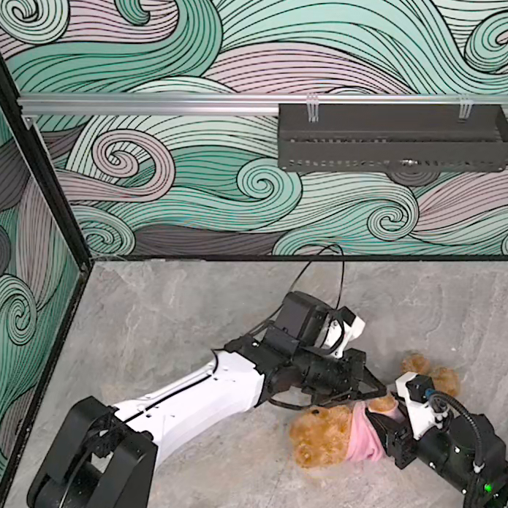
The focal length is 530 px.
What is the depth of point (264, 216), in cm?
117.4
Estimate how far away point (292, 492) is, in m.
0.888
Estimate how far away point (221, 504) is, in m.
0.874
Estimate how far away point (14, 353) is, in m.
0.999
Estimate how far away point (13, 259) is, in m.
1.002
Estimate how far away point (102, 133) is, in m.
1.032
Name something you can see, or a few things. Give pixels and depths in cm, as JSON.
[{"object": "back aluminium rail", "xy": [30, 106], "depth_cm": 96.3}]
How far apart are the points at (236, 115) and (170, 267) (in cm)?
39.4
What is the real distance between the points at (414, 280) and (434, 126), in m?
0.354
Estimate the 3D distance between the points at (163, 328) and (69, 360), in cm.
18.9
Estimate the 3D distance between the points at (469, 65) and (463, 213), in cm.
34.0
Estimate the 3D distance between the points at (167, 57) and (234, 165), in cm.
24.3
